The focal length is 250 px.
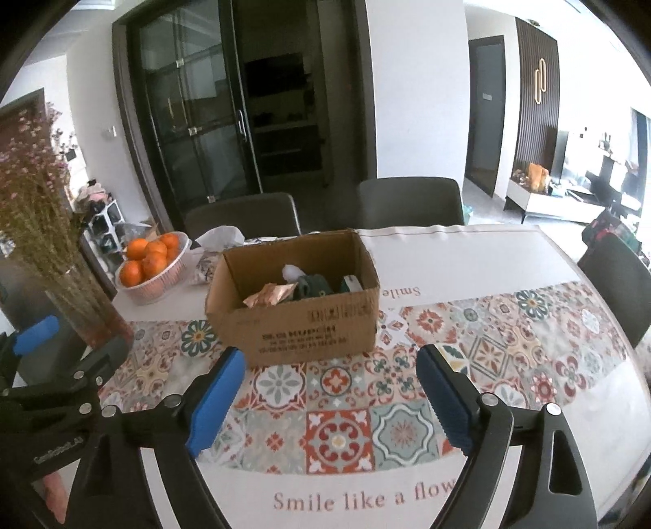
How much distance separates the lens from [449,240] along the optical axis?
2.072 feet

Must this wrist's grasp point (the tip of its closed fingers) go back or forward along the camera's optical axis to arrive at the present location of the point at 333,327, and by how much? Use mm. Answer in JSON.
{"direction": "forward", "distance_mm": 216}

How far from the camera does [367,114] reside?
3.733ft

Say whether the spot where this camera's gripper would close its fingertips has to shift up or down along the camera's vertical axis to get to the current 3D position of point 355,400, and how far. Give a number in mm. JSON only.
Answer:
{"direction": "down", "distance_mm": 144}

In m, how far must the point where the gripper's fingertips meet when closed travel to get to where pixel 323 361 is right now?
0.29

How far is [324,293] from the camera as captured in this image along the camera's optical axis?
0.41 metres

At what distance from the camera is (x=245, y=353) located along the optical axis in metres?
0.37

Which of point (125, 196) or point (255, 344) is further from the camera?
point (125, 196)

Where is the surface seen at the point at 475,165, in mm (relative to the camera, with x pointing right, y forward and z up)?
(2137, 2940, 1688)

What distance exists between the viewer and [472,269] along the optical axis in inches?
21.08

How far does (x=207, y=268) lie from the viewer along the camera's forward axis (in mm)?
555

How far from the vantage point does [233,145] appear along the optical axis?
4.342 ft

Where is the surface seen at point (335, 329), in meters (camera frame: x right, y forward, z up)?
(0.008, 0.348, -0.070)

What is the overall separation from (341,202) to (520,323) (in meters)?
1.52

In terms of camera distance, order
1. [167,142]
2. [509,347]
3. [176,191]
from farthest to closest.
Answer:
[176,191], [167,142], [509,347]

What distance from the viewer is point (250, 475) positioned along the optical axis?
0.862 ft

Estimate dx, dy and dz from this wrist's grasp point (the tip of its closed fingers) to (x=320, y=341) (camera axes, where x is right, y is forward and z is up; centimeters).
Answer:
(-1.4, 23.5, -5.4)

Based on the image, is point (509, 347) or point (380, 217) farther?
point (380, 217)

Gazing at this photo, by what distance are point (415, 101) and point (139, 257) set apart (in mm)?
1471

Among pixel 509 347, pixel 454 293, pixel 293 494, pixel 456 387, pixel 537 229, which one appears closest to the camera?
pixel 456 387

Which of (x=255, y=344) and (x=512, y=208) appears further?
(x=512, y=208)

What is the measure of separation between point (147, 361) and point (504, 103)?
11.024ft

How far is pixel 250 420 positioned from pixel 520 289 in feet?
2.04

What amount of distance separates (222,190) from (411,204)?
52.26 inches

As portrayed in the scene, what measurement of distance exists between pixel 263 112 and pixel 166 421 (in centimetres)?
341.4

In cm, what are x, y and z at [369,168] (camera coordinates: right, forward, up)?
(23.5, 135.3, 65.2)

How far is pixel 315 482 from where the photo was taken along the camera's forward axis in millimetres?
255
